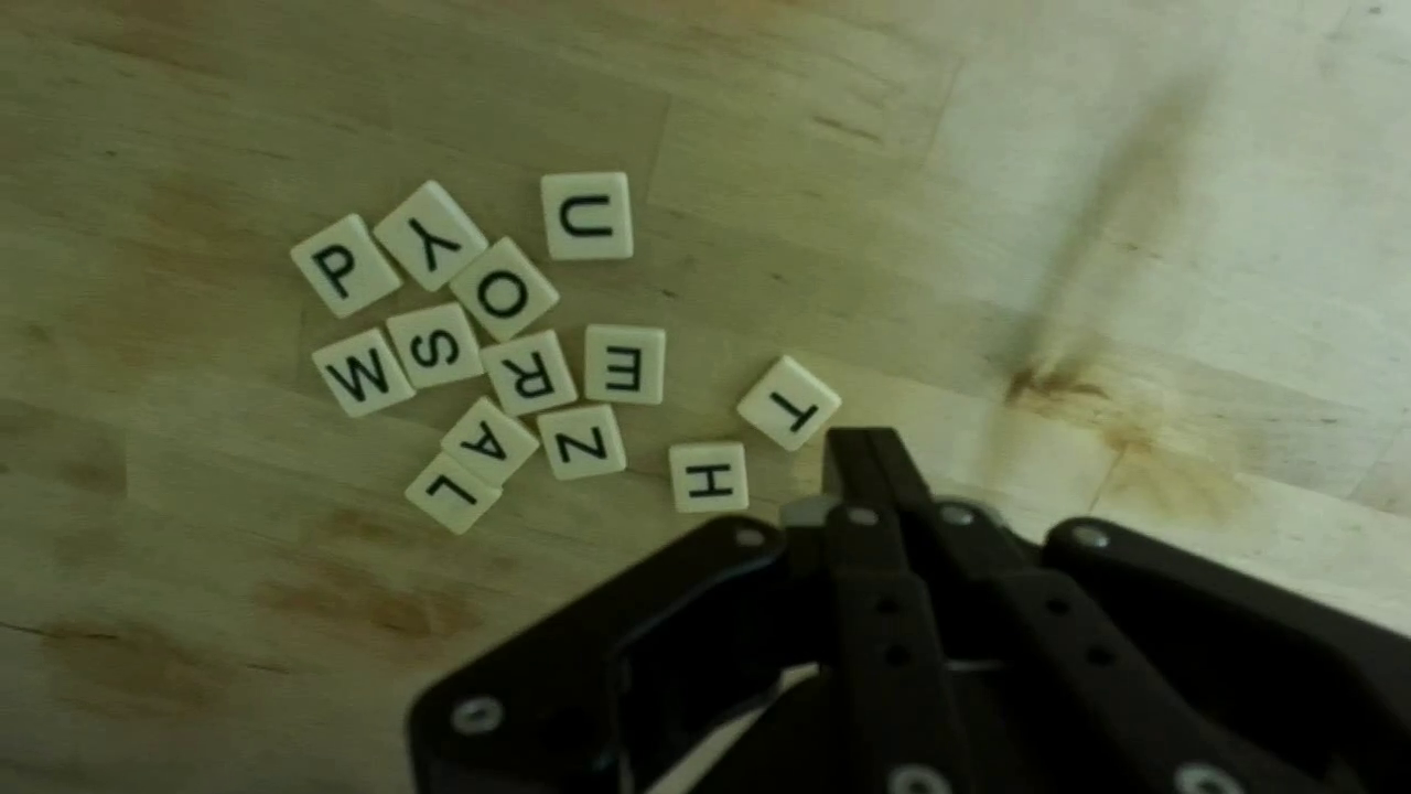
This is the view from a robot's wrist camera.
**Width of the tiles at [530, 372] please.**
Approximately 19 mm.

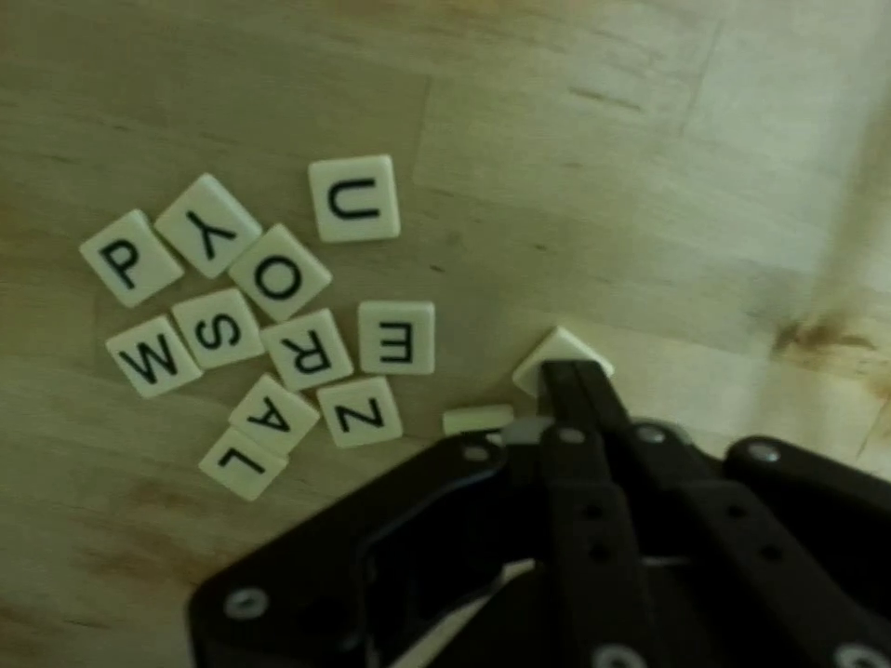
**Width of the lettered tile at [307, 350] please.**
Approximately 19 mm.

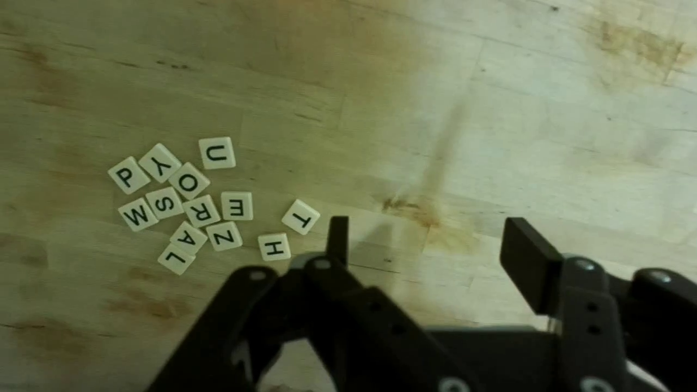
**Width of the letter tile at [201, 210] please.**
Approximately 20 mm.

